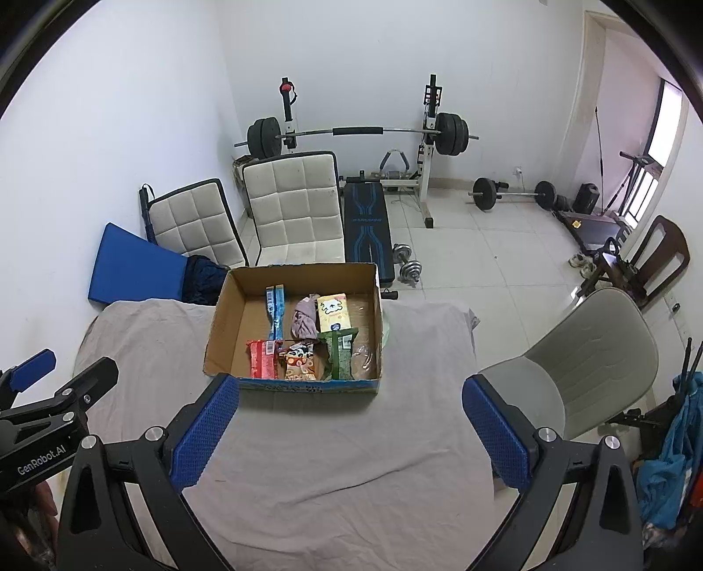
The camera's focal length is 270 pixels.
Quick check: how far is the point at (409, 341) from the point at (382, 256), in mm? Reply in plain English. Roughly 1029 mm.
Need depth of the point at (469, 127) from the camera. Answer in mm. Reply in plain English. Close to 1705 mm.
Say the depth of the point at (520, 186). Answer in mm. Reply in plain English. 2092 mm or so.
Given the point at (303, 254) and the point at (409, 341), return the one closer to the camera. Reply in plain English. The closer one is the point at (409, 341).
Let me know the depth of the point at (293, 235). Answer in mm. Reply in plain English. About 1189 mm.
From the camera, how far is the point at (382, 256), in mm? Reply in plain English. Approximately 1541 mm.
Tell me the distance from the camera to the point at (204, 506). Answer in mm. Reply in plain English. The camera is 356 mm from the point at (204, 506).
